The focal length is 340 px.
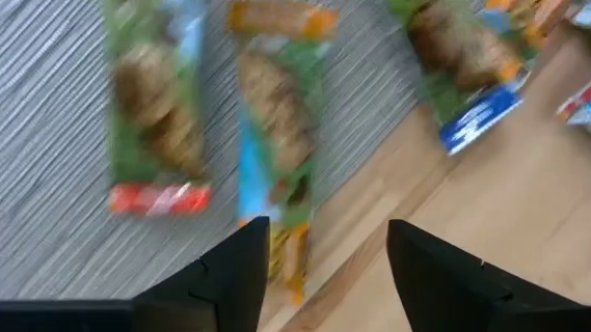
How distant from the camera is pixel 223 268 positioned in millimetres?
69

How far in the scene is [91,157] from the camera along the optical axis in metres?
0.144

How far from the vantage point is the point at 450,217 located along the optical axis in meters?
0.182

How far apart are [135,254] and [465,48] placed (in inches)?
6.97

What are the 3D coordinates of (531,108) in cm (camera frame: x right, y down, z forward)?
(12.7, -3.1, 17.7)

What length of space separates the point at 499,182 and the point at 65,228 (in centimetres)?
21.7

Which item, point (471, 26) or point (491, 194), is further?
point (491, 194)

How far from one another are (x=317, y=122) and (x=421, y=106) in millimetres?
53

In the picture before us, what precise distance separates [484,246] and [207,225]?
15.6cm

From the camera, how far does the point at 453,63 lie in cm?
14.8

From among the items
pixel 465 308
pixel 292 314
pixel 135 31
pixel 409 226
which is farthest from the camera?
pixel 292 314

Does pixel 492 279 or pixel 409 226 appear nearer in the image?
pixel 492 279

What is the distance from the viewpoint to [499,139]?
0.177 m

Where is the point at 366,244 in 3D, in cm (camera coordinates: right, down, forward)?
(3.8, 4.2, 17.6)

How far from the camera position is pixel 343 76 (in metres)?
0.155

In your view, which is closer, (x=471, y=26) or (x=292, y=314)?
(x=471, y=26)

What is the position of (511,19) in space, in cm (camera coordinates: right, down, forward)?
(9.9, -6.7, 15.2)

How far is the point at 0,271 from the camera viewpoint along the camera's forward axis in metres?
0.147

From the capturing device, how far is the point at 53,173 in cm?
14.3

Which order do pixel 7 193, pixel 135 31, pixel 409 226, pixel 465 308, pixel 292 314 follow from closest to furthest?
1. pixel 465 308
2. pixel 409 226
3. pixel 135 31
4. pixel 7 193
5. pixel 292 314

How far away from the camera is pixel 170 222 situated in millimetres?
154

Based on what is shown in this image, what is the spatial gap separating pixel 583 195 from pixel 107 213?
260 millimetres

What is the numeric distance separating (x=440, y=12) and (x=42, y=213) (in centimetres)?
19.1
